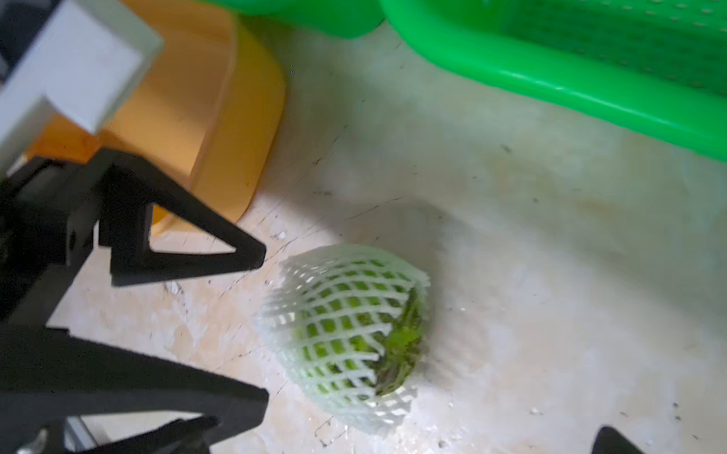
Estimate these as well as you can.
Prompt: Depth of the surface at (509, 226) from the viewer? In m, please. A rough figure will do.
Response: Approximately 0.22 m

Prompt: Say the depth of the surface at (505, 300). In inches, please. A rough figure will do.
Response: Approximately 8 in

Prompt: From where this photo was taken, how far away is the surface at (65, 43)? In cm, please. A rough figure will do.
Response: Approximately 11 cm

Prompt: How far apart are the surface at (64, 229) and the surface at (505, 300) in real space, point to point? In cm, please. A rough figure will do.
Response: Approximately 20 cm

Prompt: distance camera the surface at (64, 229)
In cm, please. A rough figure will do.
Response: Approximately 15 cm

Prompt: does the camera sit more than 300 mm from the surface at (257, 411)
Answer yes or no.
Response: No

